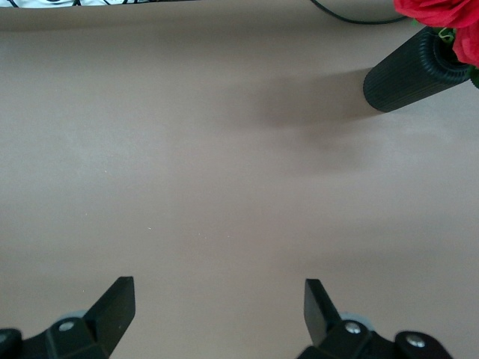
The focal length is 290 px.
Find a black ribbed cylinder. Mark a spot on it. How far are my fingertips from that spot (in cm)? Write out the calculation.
Where the fingertips would meet: pixel (222, 286), depth ≈ 16.4 cm
Black ribbed cylinder: pixel (415, 72), depth ≈ 41.9 cm
Forward = object depth - fingertip depth = 41.9 - 16.4 = 25.5 cm
Right of the fingertips ≈ 26.4 cm
Down from the fingertips ≈ -21.7 cm
Total distance = sqrt(forward^2 + right^2 + down^2) = sqrt(25.5^2 + 26.4^2 + (-21.7)^2) = 42.6 cm
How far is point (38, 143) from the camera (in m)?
0.574
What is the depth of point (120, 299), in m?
0.133
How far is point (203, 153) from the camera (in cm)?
57.7
